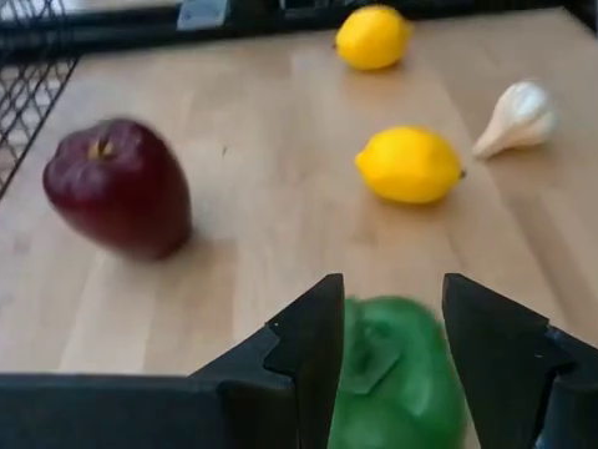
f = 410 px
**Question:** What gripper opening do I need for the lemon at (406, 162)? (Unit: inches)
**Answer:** 2.6in

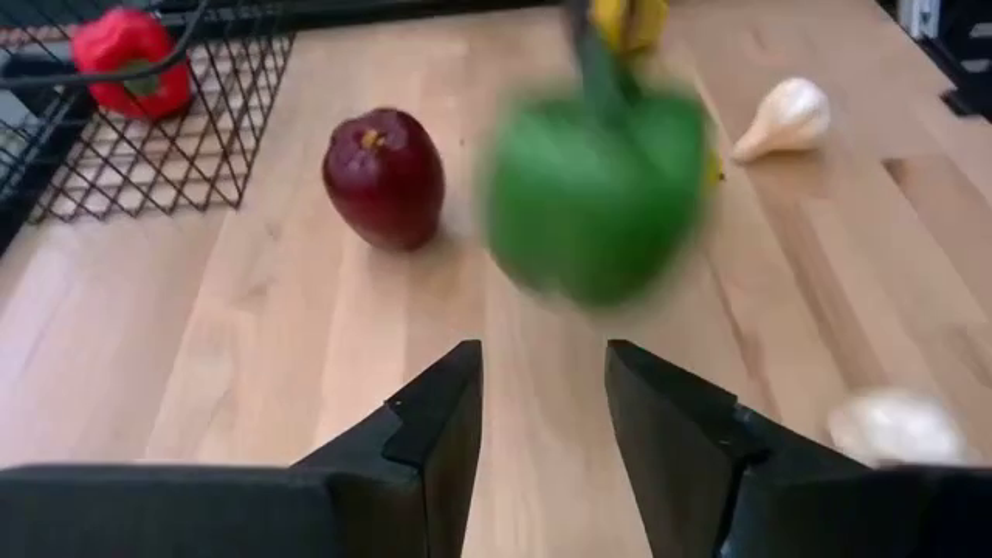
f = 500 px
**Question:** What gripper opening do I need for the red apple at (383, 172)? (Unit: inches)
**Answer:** 2.6in

